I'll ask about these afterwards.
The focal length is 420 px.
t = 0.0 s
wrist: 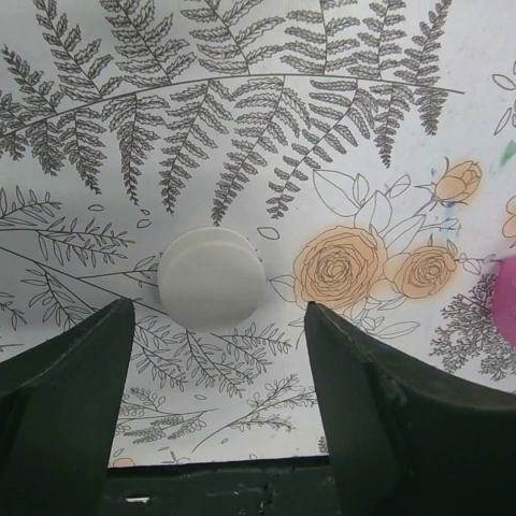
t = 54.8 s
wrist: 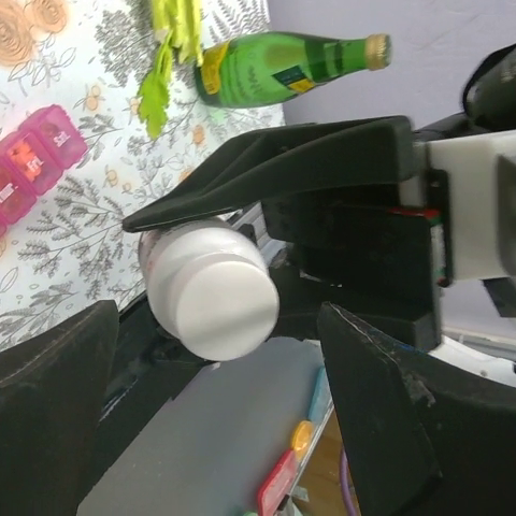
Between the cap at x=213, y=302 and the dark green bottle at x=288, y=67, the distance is 30.8 centimeters.
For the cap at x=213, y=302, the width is 4.0 centimeters.
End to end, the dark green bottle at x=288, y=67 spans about 19.0 centimeters.
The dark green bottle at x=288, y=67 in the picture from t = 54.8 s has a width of 5.6 centimeters.
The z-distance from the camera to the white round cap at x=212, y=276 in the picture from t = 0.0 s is 15.1 centimeters.
